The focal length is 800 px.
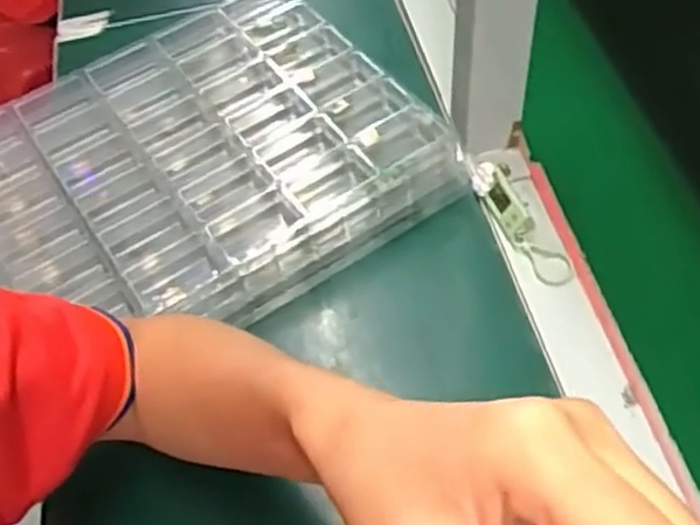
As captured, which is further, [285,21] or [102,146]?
[285,21]

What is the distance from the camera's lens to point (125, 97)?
59.1cm

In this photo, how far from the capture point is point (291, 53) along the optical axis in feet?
2.000

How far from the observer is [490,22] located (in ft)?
1.668

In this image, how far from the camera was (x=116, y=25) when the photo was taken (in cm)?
70.8

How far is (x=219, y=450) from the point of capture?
353mm

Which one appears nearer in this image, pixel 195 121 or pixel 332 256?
pixel 332 256

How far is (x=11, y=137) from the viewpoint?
1.862ft

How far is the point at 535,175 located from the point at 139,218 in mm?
276

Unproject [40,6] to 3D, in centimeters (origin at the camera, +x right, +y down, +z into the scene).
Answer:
(-42.9, -35.4, 111.5)

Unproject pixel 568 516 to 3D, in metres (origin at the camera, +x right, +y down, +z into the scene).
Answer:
(0.048, 0.056, 0.173)

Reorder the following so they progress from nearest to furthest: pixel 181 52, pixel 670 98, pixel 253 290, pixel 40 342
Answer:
pixel 40 342 → pixel 253 290 → pixel 181 52 → pixel 670 98

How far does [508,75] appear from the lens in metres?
0.541

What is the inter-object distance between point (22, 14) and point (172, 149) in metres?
0.710

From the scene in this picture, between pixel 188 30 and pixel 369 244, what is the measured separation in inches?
9.41

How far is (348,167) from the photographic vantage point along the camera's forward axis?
1.777ft

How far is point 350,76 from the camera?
1.936 ft

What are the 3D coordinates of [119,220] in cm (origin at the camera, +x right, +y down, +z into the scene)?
(-15.2, -2.8, 52.9)

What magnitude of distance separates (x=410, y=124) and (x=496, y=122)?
6.2cm

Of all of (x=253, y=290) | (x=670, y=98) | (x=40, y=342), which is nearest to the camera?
(x=40, y=342)

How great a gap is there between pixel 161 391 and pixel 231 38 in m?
0.333

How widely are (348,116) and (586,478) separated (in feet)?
1.410

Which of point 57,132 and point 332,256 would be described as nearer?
point 332,256
